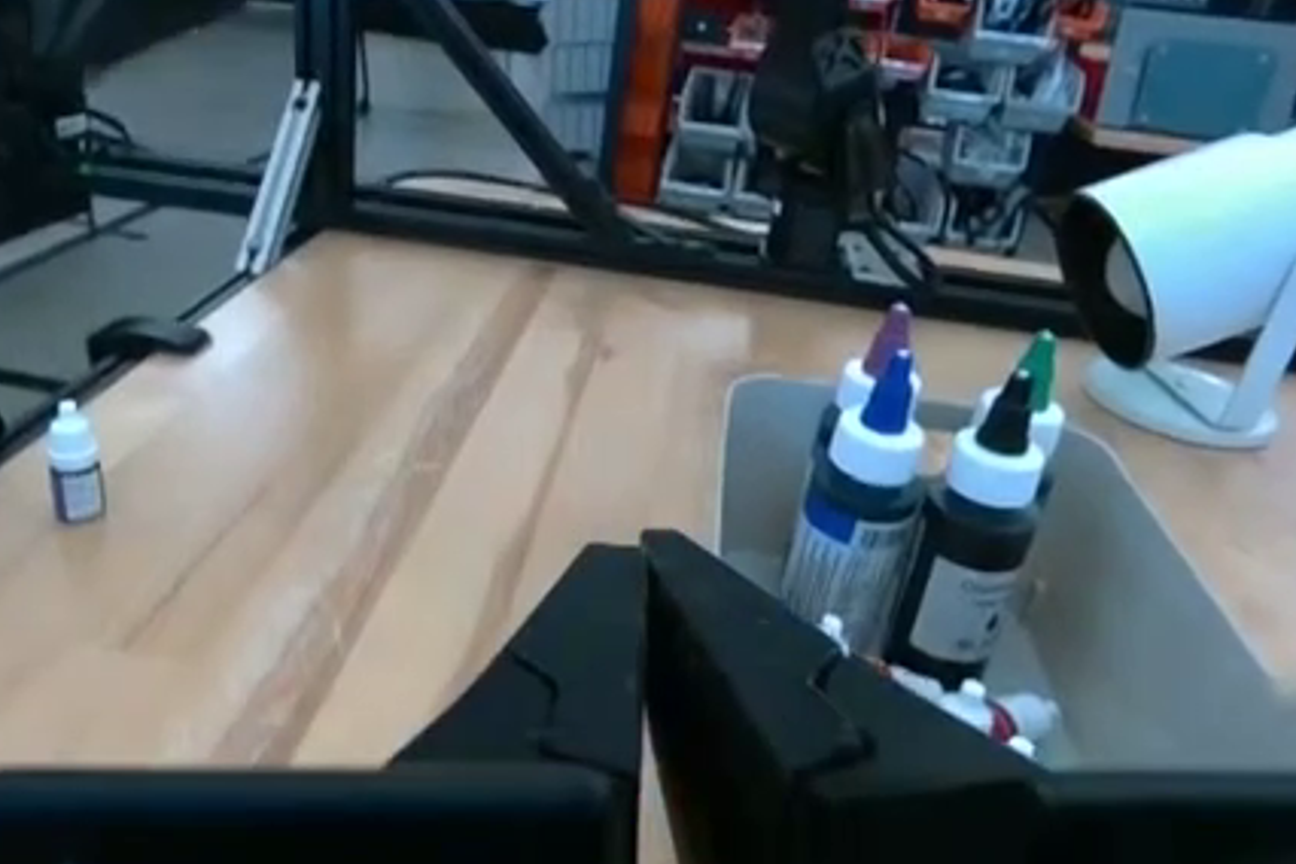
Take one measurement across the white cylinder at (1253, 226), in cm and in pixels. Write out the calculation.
Physical size: about 8.4 cm
Endpoints: (1224, 142), (1277, 291)
Apparent size = sqrt((1277 - 1224)^2 + (291 - 142)^2) = 158 px
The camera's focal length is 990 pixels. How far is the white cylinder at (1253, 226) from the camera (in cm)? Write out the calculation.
Depth = focal length * physical size / apparent size = 990 * 8.4 / 158 = 52.6 cm
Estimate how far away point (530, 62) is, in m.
2.84
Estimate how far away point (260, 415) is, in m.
0.48
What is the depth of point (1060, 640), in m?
0.36
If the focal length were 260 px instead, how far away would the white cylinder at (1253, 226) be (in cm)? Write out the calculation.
Depth = focal length * physical size / apparent size = 260 * 8.4 / 158 = 13.8 cm
